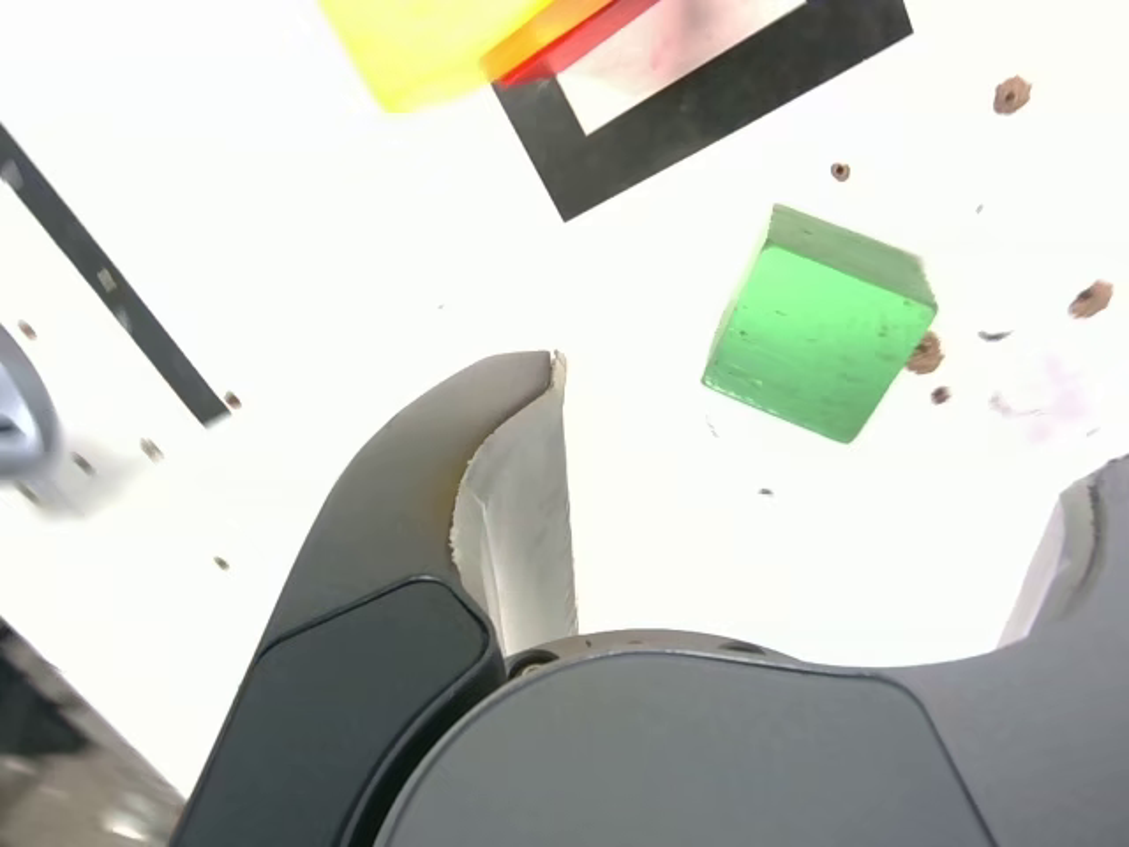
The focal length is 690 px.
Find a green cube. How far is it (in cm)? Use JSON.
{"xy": [817, 322], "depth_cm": 15.3}
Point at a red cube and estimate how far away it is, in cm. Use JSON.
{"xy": [590, 32], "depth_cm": 15.2}
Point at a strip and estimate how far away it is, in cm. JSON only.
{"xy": [108, 284], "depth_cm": 27.2}
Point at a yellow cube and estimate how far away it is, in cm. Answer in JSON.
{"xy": [433, 36], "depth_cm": 11.1}
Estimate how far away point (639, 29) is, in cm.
17.3
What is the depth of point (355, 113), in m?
0.207
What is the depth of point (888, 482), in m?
0.214
